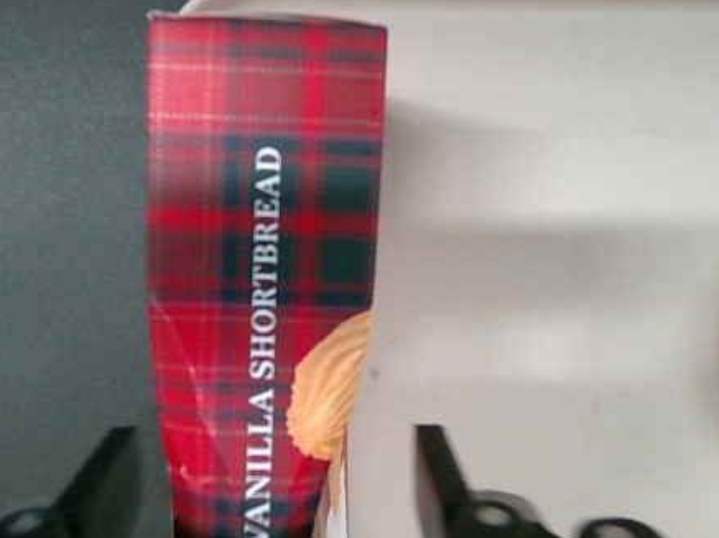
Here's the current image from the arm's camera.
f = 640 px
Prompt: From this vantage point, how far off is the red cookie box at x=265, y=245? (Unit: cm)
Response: 10.5

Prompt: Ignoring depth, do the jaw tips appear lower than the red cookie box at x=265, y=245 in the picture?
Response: yes

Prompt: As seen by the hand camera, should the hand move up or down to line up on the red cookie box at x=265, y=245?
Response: up

